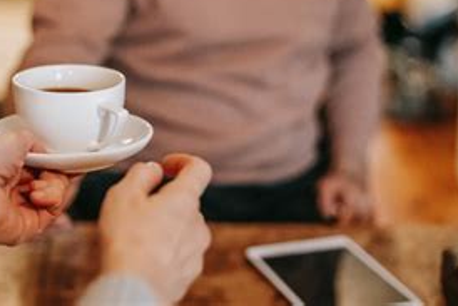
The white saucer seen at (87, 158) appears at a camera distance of 5.2 ft.
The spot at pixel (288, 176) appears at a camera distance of 7.7 ft.
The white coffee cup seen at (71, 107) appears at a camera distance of 5.1 ft.
